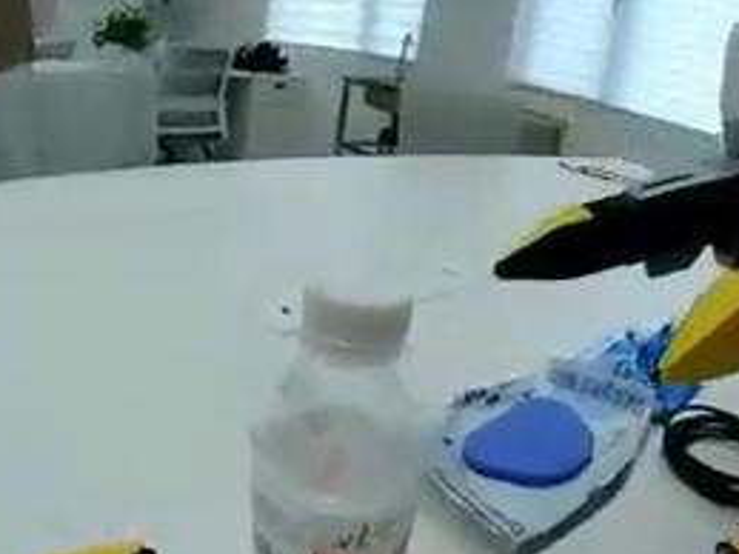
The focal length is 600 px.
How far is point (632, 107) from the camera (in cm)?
264.2
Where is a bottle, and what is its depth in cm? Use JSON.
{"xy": [340, 444], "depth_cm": 17.8}
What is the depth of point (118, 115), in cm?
101.9
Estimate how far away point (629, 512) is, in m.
0.359
